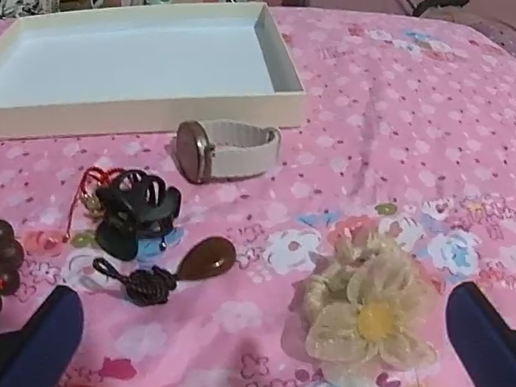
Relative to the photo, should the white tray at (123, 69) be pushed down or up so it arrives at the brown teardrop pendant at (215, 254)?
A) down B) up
A)
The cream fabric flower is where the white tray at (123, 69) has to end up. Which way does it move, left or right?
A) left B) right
B)
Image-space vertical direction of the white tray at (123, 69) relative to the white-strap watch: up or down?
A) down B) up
B)
